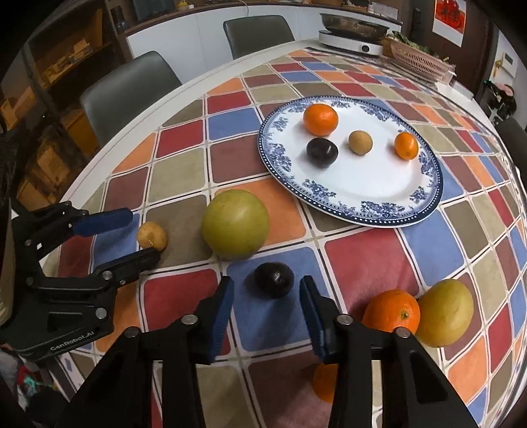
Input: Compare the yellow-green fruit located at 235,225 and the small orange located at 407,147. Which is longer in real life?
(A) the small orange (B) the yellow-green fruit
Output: B
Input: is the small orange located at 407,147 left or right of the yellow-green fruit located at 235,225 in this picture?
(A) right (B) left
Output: A
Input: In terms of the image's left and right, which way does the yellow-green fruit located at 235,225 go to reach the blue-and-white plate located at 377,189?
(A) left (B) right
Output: B
